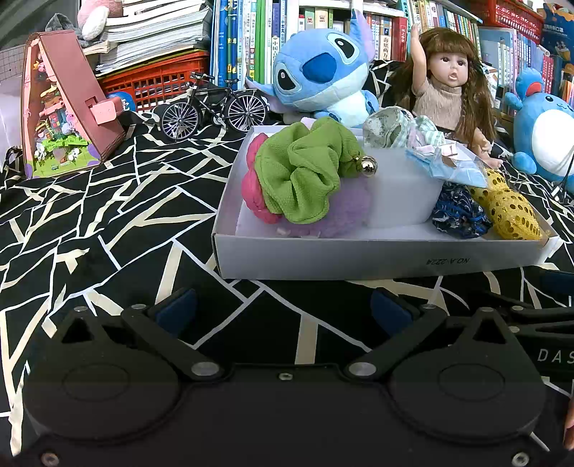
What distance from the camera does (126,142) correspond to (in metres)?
0.40

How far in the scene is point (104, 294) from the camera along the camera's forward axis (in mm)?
146

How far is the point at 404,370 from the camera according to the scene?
54mm

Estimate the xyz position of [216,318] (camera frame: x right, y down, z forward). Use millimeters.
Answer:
(-39, 51, 141)

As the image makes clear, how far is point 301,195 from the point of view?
6.30 inches

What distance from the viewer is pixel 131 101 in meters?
0.39

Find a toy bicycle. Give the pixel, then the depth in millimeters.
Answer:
[215,106], 395 millimeters

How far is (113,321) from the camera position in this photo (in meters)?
0.08

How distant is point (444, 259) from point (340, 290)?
74 millimetres

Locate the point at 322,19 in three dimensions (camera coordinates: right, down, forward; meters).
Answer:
(0.066, -0.369, 0.370)

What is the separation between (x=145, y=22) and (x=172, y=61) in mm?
99

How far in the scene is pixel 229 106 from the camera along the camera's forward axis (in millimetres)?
393

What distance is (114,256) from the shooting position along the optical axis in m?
0.17

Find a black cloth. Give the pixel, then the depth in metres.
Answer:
(107, 223), 0.207 metres

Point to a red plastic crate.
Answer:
[154, 77]

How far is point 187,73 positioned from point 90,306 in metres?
0.39

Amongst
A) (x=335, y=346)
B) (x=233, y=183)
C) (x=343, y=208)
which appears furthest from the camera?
(x=233, y=183)

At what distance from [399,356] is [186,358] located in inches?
2.26

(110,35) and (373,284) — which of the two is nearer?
(373,284)

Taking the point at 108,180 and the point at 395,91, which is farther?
the point at 395,91
